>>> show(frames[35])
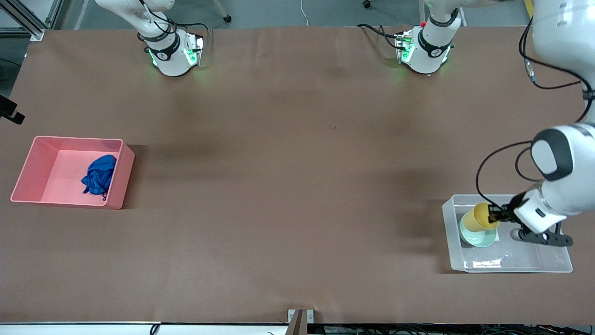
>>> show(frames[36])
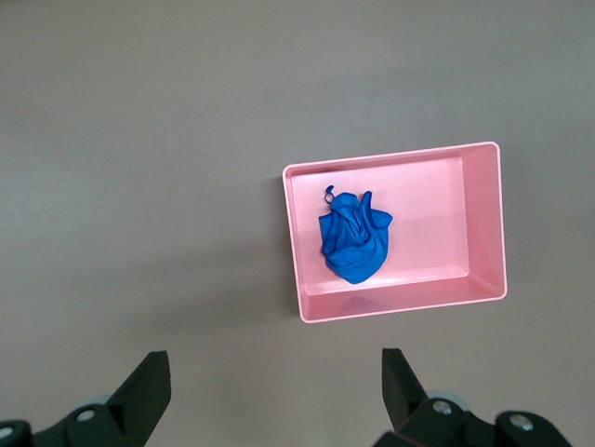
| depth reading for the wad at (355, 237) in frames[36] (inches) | 24 |
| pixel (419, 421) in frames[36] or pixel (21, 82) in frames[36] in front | pixel (419, 421) in frames[36] |
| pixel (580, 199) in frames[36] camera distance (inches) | 25 |
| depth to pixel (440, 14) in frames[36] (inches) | 23 |
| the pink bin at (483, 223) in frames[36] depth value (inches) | 23 |
